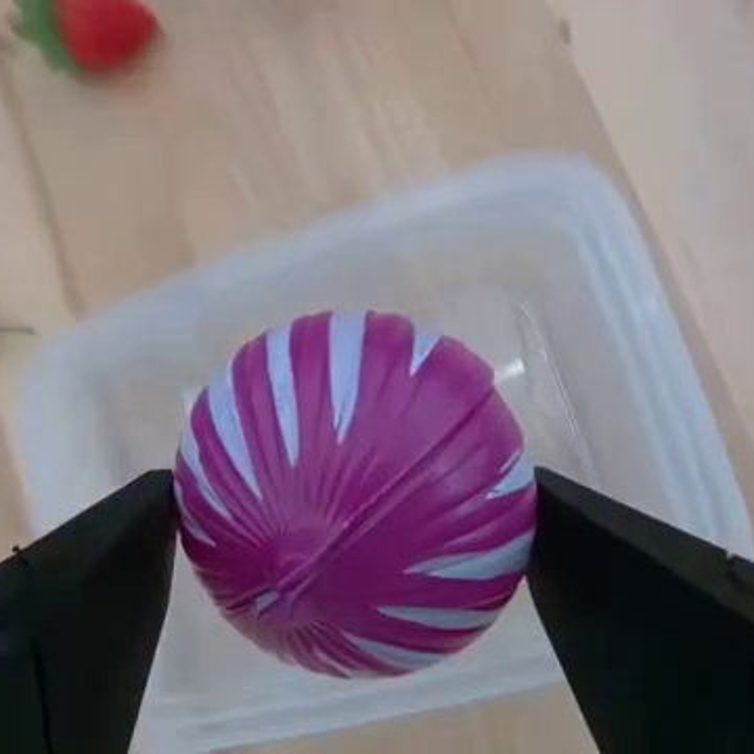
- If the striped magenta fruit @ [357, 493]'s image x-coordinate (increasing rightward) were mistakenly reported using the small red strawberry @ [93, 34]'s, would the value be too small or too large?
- too small
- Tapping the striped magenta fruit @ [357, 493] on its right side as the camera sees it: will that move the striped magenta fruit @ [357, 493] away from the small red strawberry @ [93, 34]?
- no
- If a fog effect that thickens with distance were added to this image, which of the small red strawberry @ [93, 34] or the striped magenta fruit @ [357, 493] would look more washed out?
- the small red strawberry
